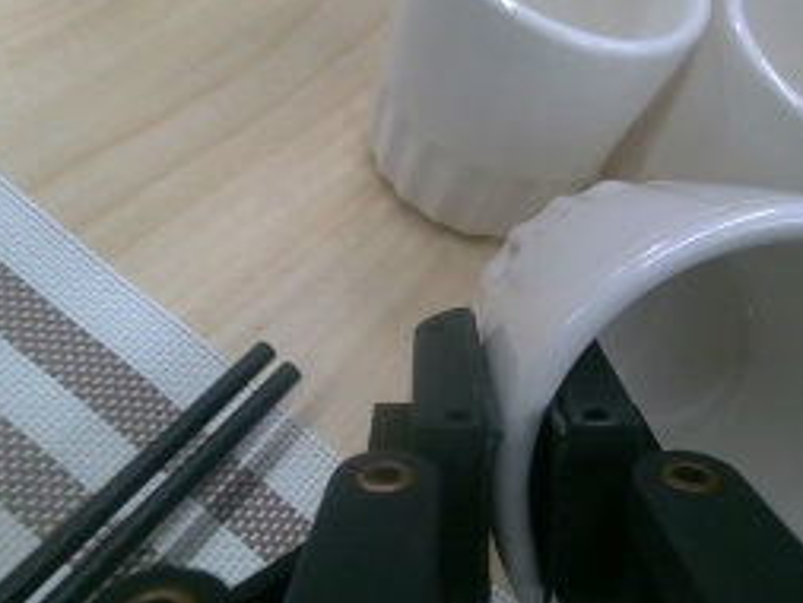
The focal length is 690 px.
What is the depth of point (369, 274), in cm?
17.1
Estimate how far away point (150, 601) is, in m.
0.058
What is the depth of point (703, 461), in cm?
7.3
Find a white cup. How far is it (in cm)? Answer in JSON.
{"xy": [550, 30], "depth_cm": 12.4}
